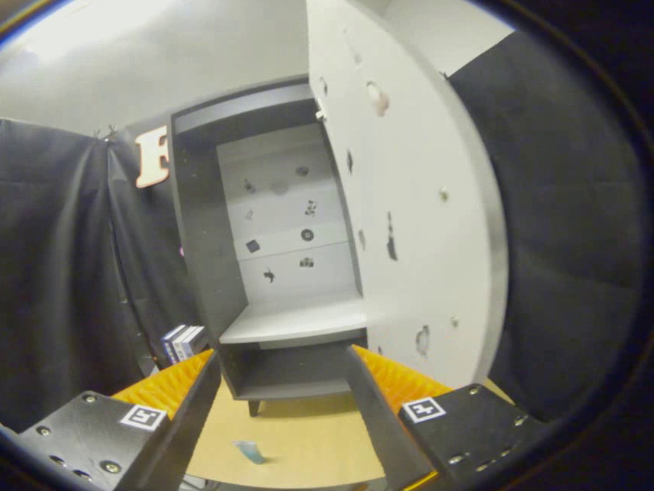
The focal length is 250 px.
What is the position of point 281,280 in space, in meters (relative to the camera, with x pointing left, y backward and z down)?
(0.138, -0.760, 0.125)

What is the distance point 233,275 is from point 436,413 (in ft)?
2.242

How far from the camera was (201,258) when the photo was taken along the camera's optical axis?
1.622 ft

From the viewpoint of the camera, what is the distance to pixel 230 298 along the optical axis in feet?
1.990

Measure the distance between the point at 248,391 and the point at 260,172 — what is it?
73.8cm

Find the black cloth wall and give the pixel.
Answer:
(565, 224)

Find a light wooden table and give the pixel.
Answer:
(314,444)

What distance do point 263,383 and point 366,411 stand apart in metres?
0.594

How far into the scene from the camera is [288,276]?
76.2 cm

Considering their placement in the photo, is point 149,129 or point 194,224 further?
point 149,129

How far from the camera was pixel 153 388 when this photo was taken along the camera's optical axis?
2.86 inches

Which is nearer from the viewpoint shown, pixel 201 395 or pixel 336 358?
pixel 201 395

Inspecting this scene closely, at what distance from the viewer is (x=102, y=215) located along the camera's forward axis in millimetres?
731

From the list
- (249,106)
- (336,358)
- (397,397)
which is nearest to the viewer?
(397,397)

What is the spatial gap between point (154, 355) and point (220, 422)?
62.1 cm

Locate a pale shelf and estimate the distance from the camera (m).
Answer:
(298, 322), 0.548 m

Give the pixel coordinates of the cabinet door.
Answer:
(413, 201)

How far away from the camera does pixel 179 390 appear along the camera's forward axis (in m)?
0.077

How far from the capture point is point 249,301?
74.9cm

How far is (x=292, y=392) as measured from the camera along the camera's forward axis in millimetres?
509

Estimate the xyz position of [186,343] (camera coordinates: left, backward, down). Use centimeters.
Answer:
(40.4, -60.1, 33.4)

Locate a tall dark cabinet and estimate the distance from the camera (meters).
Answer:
(203, 230), 0.529 meters
